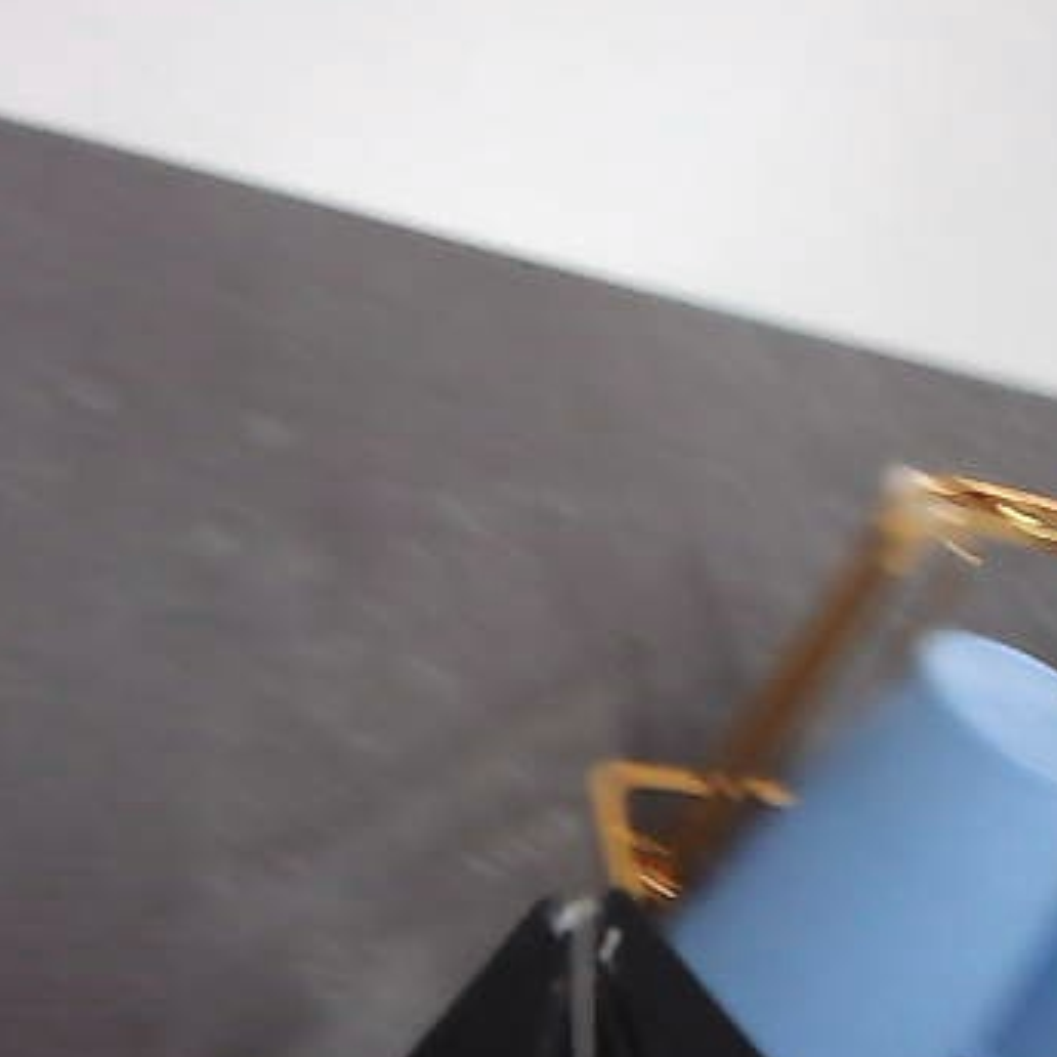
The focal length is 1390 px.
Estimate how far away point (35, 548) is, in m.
0.457
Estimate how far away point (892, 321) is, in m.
0.796
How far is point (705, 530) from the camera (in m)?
0.608
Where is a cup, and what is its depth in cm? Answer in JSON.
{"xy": [871, 926], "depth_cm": 32.6}
